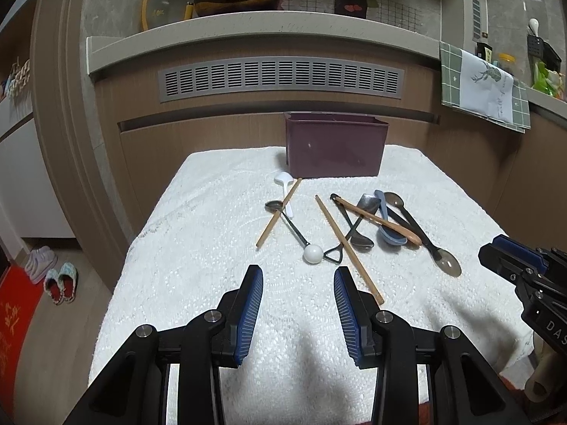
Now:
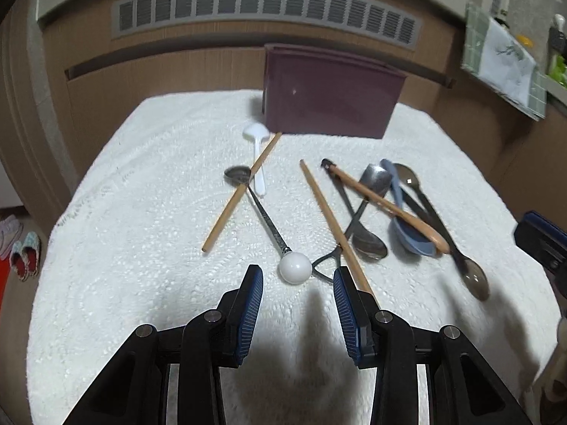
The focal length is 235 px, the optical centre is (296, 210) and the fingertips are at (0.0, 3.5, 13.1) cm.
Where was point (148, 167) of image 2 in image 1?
[209, 202]
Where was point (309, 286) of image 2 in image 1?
[322, 265]
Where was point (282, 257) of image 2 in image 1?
[305, 248]
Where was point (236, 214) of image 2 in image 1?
[275, 229]
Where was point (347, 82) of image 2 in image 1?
[345, 137]
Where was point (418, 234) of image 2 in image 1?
[399, 235]
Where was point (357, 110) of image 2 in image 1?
[356, 156]
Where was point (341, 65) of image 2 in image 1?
[340, 125]
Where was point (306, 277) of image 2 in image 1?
[320, 259]
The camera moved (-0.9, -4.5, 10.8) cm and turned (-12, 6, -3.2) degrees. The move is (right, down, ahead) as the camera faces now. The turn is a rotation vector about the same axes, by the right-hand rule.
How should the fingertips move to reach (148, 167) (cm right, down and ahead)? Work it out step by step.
Match in image 1: (209, 202)
Lens distortion: too large to triangulate
Estimated depth ≈ 21.4 cm
Right of the camera ≈ -15.9 cm
Down from the camera ≈ -4.6 cm
From the fingertips = (right, down, depth) - fingertips = (-15.9, -4.6, 21.4) - (0.0, 3.5, 13.1) = (-15.9, -8.1, 8.3) cm
Between the fingers? no
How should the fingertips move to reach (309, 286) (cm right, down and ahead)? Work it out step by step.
Match in image 1: (322, 265)
Lens distortion: small
Without the rotation = (322, 265) rotated by (12, -6, 3.2) degrees = (295, 215)
Disparity in y = 215 - 286 = -71 px
Pixels from centre = 215 - 210 = 5 px
Depth = (focal length * move down - pixels from centre * move ahead) / disparity = (235 * (-4.5) - 5 * 10.8) / (-71) = (-1057.5 - 54) / (-71) = -1111.5 / (-71) = 15.7 cm
Right of the camera ≈ 0.9 cm
Down from the camera ≈ 5.2 cm
From the fingertips = (right, down, depth) - fingertips = (0.9, 5.2, 15.7) - (0.0, 3.5, 13.1) = (0.9, 1.7, 2.6) cm
Between the fingers? no
